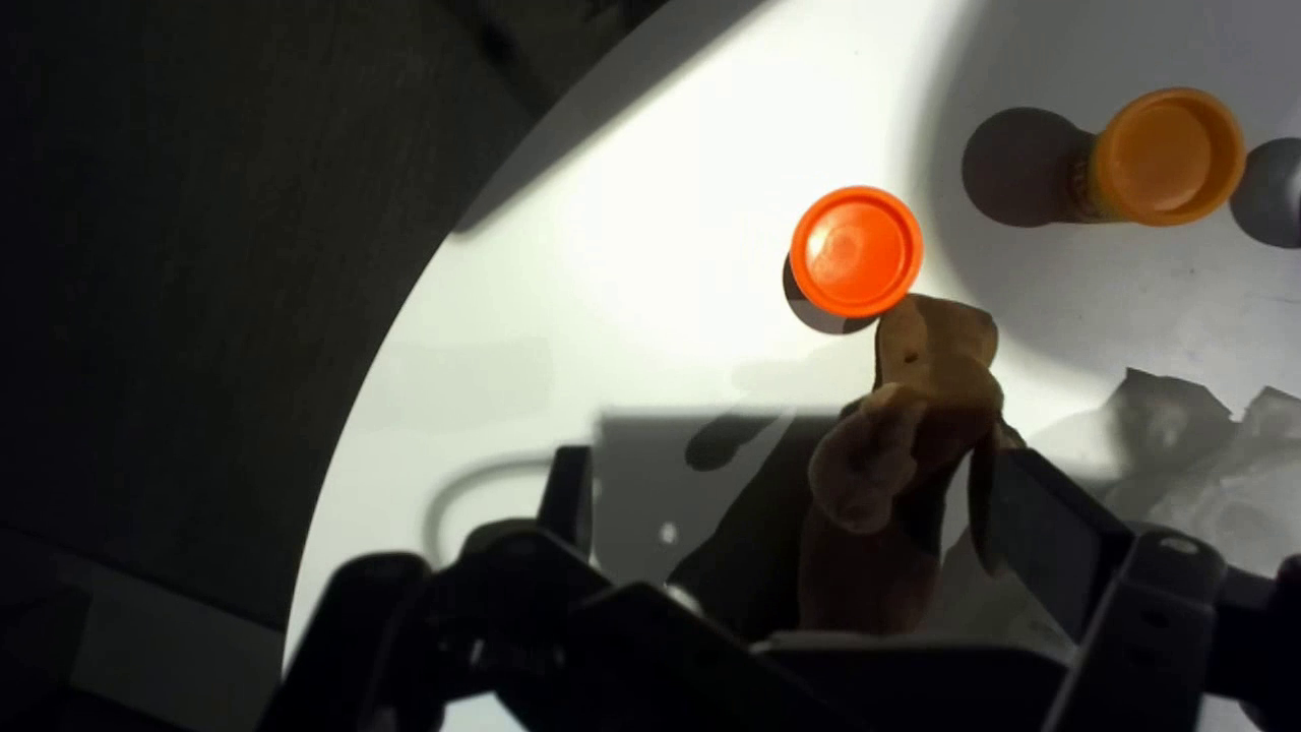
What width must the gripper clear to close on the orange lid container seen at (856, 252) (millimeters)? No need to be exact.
Best guess: 49 millimeters.
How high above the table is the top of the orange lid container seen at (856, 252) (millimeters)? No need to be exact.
Its top is 62 millimeters up.
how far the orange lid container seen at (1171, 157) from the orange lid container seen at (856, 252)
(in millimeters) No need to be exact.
approx 121 millimeters
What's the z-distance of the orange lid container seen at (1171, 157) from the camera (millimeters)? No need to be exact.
I'd estimate 282 millimeters.
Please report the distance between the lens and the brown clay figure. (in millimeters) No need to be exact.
273 millimeters or so.
